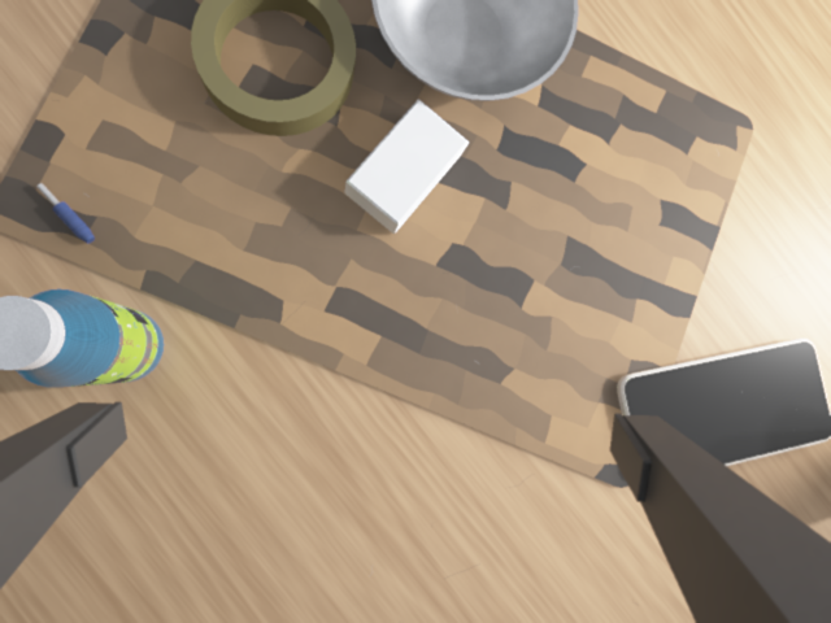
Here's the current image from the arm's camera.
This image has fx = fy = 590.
Q1. What left-right shift would put the TCP in line with the roll of tape at (264, 112)?
A1. 9.6 cm left

Q2. Find the distance between the block at (405, 166) and the camera.
A2. 38.4 cm

Q3. How far must you still advance to be level with the roll of tape at (264, 112)?
A3. 30.5 cm

Q4. Q: lateral offset of the phone at (738, 400) from the end effector's fingertips.
A4. 23.5 cm right

